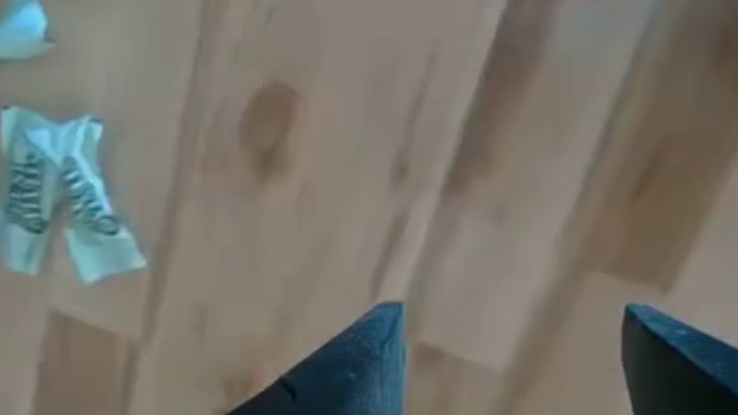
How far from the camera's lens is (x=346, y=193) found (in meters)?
0.217

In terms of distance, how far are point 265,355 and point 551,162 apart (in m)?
0.132

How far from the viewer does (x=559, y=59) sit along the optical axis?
7.47 inches

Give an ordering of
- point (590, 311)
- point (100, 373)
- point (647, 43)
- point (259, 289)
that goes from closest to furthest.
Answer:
point (647, 43) < point (590, 311) < point (259, 289) < point (100, 373)

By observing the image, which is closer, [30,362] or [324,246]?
[324,246]

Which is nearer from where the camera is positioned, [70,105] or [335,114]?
[335,114]

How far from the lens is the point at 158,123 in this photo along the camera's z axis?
8.96 inches

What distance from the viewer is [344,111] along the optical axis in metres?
0.211

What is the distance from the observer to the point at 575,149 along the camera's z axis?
0.194 meters

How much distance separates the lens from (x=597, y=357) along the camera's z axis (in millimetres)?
208

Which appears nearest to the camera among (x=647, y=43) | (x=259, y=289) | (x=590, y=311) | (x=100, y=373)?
(x=647, y=43)

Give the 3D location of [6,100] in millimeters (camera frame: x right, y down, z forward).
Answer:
(-130, -39, 239)

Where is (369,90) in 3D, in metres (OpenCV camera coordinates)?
(0.001, -0.040, 0.207)

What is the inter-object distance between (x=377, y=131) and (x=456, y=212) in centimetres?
3.9

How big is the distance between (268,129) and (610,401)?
15.9 cm

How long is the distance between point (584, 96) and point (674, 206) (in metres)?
0.049

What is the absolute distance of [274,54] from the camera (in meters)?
0.212

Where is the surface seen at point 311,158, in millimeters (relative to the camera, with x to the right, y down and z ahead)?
(-19, -17, 217)

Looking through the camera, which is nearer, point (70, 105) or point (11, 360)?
point (70, 105)

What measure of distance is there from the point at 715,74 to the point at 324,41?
130 mm

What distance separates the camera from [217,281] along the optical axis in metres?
0.236

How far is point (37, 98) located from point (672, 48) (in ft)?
0.733

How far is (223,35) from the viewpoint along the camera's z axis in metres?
0.215
